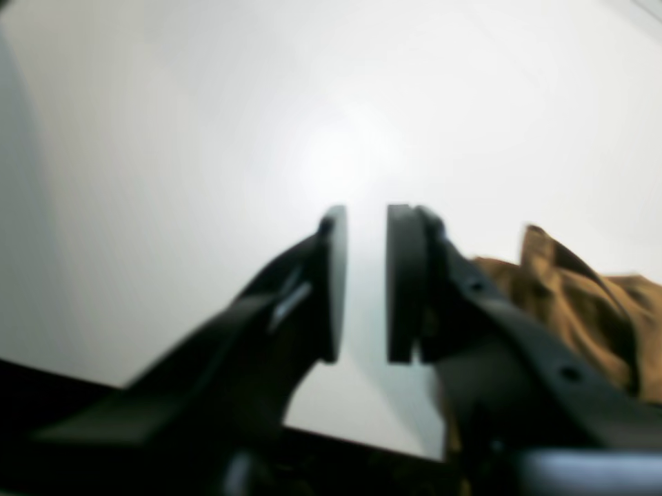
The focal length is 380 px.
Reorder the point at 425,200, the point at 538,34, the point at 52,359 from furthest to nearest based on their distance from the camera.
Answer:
1. the point at 538,34
2. the point at 425,200
3. the point at 52,359

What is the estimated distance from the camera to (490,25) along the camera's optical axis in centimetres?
42.0

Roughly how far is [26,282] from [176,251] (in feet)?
0.260

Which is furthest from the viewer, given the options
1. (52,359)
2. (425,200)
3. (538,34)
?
(538,34)

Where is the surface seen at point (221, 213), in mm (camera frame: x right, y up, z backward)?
(-75, 24, -271)

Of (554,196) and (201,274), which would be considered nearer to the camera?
(201,274)

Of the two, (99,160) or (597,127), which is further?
(597,127)

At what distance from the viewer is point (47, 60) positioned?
28.2 centimetres

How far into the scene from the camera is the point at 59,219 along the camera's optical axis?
248 mm

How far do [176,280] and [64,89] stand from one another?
15.6 cm

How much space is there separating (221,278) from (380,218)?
127mm

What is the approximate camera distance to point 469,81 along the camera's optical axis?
0.377 meters

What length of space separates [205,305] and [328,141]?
0.525 feet

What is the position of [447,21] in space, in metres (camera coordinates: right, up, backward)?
(0.129, 0.250, -0.401)

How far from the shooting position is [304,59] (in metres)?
0.336

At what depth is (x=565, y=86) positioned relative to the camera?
1.372ft

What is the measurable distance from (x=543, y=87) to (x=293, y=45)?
284 millimetres

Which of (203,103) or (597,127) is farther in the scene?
(597,127)

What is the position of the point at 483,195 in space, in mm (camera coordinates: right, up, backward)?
(141, 48, -332)

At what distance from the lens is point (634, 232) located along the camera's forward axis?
36.9cm

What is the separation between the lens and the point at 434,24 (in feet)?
1.293

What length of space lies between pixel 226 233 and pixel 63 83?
15.3 centimetres

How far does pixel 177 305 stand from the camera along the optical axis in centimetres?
24.5
